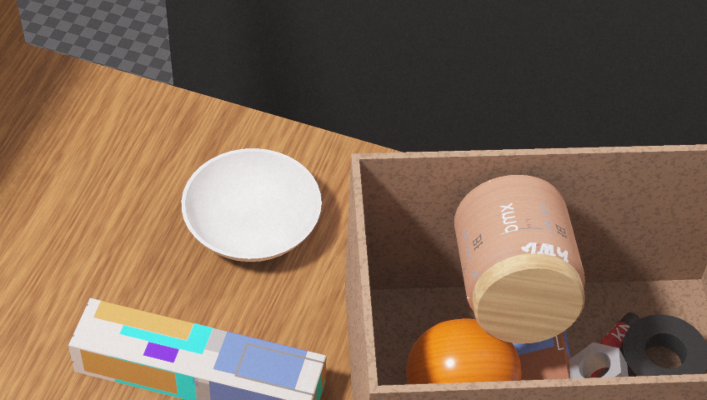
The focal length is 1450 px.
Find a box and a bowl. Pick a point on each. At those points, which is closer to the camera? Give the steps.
Box: pixel (190, 357), depth ≈ 109.0 cm
Bowl: pixel (251, 204), depth ≈ 122.7 cm
Comparison: 109.0 < 122.7
Closer to the camera: box
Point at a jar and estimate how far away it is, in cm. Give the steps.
Location: (519, 259)
Edge pixels: (506, 176), (535, 342)
Size in the image = √((535 − 506)² + (342 − 176)²) = 169 px
Physical size ≈ 12.1 cm
Distance = focal length × physical size / size in the image = 1450 × 12.1 / 169 = 103.8 cm
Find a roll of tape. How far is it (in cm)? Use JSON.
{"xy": [668, 337], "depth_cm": 112.8}
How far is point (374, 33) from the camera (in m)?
1.666
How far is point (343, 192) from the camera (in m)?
1.244
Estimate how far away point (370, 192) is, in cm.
107.7
